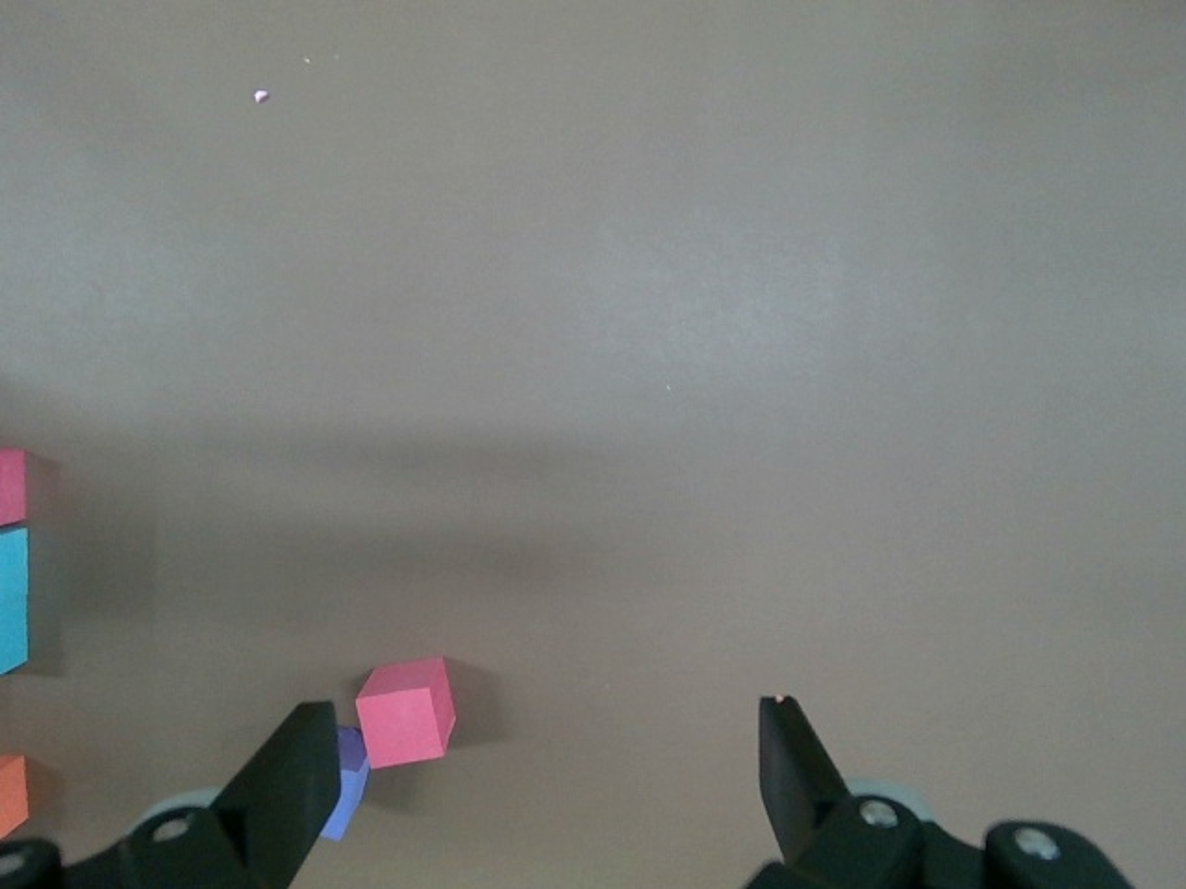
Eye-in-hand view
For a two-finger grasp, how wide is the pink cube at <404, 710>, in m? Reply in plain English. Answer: About 0.074 m.
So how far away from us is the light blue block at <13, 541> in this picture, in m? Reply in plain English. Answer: The camera is 0.587 m from the light blue block at <13, 541>.
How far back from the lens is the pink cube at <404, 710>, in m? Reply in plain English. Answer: Close to 0.552 m.
